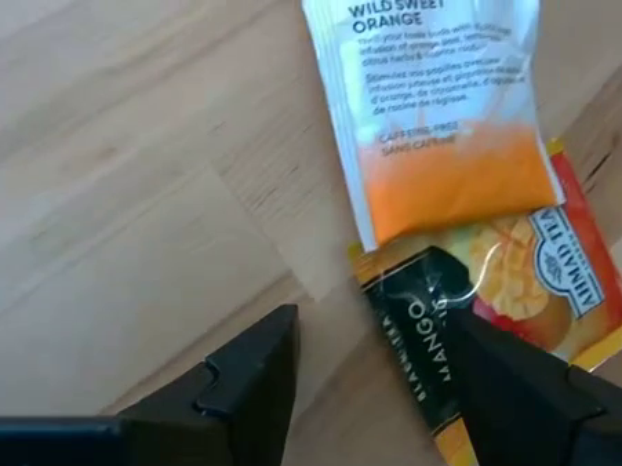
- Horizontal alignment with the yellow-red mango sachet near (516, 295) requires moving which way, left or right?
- right
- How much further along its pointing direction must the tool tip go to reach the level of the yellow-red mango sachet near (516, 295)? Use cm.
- approx. 0.8 cm
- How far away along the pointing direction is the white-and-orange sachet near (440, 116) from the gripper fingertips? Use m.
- approx. 0.015 m
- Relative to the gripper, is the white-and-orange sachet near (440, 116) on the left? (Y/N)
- N
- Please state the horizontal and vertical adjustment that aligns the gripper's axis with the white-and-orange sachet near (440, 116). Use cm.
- right by 1.4 cm and up by 4.9 cm
